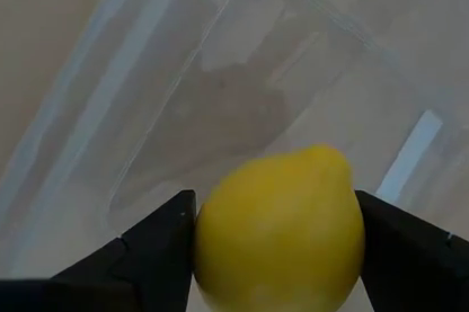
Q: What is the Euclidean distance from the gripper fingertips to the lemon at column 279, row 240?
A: 1.0 in
